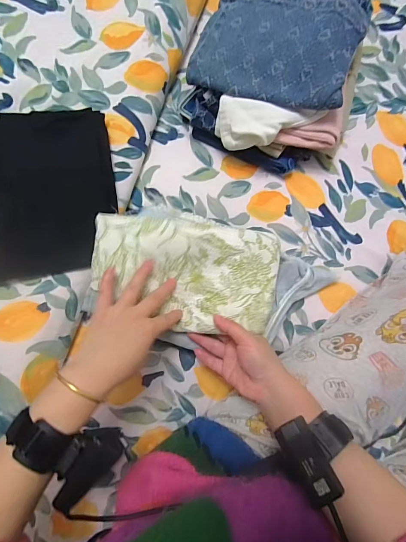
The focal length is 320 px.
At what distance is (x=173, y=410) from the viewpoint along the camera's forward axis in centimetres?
49.1

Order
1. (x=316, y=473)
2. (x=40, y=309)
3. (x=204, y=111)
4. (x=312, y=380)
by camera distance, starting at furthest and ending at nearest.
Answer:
(x=204, y=111)
(x=40, y=309)
(x=312, y=380)
(x=316, y=473)

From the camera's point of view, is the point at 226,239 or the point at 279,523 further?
the point at 226,239

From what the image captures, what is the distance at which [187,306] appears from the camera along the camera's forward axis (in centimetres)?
44.4

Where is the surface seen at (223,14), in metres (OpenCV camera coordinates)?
(0.032, -0.387, 0.470)

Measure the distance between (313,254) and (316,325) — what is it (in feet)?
0.360

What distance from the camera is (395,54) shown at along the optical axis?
536 mm

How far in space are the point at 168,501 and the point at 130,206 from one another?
0.391 metres

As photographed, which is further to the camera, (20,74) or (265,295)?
(20,74)

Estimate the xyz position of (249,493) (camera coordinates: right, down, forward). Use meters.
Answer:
(0.043, 0.203, 0.308)

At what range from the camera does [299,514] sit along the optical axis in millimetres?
310

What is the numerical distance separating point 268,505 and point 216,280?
0.795ft

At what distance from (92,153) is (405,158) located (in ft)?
1.629

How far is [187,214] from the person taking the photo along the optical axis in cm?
44.6

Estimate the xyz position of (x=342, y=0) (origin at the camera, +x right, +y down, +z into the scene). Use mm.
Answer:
(192, -370, 422)

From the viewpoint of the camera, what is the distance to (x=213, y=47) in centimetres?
46.1

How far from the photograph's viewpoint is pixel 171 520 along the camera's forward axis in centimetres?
25.3

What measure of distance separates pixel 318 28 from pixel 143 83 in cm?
26.0

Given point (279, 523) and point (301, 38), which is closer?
point (279, 523)

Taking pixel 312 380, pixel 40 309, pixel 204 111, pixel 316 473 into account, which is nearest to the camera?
pixel 316 473

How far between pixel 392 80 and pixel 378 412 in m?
0.524

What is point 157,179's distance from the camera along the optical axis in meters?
0.515

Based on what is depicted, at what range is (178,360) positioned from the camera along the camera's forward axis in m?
0.494
